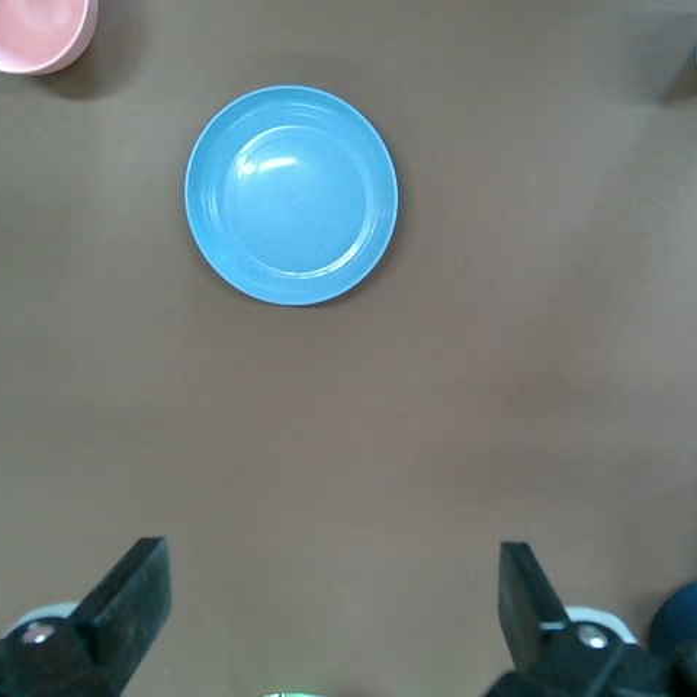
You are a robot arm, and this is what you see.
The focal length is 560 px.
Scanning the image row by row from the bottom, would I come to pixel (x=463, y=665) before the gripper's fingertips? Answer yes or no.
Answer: Yes
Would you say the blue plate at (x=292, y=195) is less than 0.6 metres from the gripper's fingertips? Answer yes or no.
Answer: Yes
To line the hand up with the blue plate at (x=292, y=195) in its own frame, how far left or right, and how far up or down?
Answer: Left: 0.067 metres, up: 0.164 metres
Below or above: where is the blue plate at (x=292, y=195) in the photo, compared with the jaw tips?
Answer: Above
